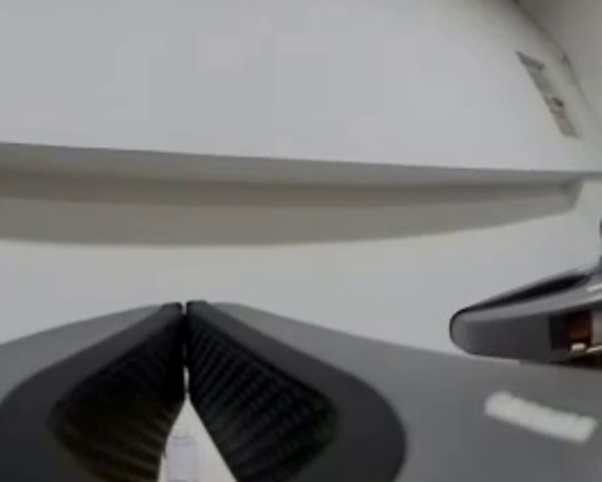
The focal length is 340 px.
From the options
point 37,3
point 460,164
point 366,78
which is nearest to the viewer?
point 37,3

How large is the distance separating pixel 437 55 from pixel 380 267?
0.86 meters

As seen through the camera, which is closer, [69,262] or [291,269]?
[69,262]

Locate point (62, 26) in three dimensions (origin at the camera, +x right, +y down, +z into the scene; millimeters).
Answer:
(-510, -470, 526)

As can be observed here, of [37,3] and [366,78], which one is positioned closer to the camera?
[37,3]

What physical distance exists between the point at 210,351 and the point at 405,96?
110.1cm

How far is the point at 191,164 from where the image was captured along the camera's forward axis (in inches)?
26.56

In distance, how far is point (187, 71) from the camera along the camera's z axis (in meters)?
0.67

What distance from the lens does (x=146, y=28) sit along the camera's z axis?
641 mm

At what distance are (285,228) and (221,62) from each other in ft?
1.45

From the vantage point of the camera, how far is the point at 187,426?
66.2 centimetres

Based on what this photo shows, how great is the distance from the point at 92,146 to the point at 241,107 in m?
0.34

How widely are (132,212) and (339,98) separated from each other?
60.5 centimetres

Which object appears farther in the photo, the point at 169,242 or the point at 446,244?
the point at 446,244

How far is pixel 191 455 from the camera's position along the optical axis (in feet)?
1.87

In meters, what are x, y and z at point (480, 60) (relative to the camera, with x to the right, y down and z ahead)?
(0.883, -0.756, 1.476)

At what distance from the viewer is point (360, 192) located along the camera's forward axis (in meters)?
1.05

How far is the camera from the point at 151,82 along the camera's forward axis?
2.011 ft

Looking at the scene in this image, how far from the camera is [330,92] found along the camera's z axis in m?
0.87

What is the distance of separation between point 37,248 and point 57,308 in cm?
13.1

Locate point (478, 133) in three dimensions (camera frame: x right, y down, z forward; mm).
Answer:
(638, -338, 1196)

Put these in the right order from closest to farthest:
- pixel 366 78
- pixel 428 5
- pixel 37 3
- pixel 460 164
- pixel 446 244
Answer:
pixel 37 3
pixel 366 78
pixel 460 164
pixel 446 244
pixel 428 5

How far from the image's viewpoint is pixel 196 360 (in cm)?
11.4
